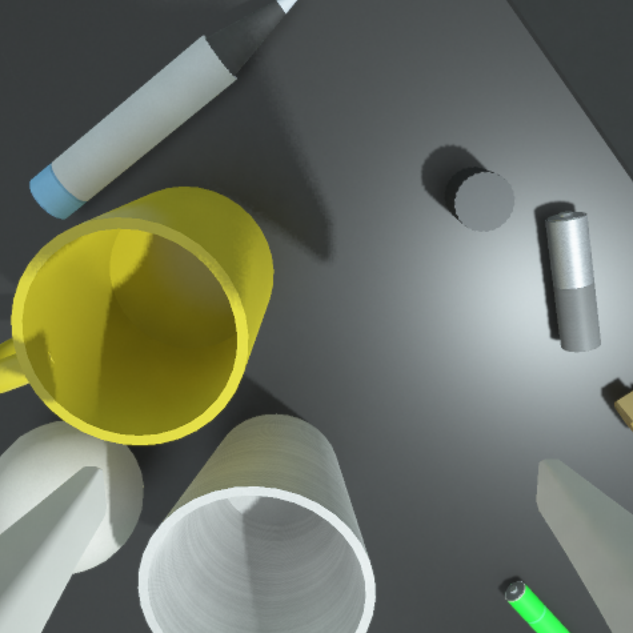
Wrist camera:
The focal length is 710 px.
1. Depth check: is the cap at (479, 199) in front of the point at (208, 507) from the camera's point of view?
Yes.
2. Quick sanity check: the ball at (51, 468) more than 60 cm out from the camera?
No.
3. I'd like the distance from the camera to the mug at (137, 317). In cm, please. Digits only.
27.3
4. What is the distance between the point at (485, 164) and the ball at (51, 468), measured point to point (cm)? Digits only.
18.8
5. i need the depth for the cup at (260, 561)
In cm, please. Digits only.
27.7
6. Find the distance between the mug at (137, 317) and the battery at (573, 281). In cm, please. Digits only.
16.3
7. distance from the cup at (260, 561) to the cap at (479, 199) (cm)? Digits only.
16.0
